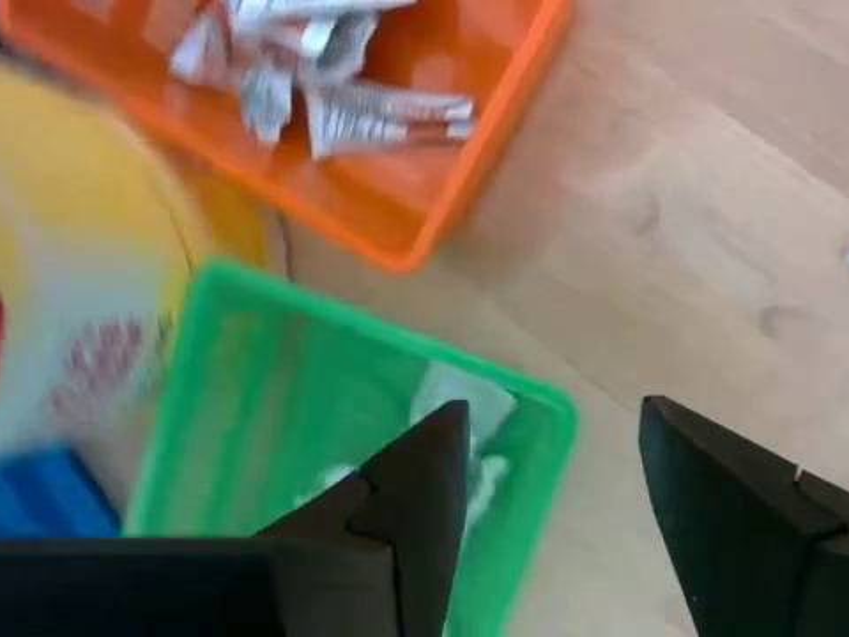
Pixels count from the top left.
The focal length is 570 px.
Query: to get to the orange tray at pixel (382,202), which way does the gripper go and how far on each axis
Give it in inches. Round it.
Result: 2 inches to the left, 1 inch up, 4 inches forward
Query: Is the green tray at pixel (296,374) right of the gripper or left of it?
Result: Left
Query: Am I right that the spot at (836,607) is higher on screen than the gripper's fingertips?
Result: No
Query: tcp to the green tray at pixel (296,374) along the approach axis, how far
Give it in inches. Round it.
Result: 4 inches
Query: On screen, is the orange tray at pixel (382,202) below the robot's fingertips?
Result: No
